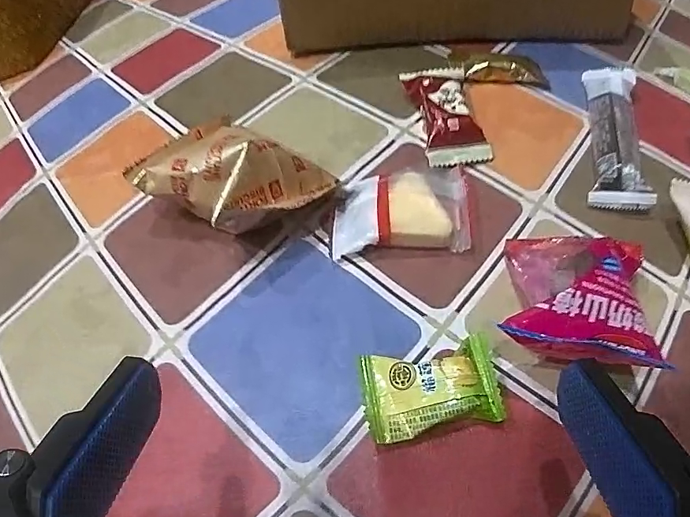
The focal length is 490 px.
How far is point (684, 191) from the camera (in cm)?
17.7
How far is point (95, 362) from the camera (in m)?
0.17
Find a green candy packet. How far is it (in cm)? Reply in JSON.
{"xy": [410, 397], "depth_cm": 14.7}
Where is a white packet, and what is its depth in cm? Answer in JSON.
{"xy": [419, 209], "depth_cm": 19.4}
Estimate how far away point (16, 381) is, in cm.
16.4
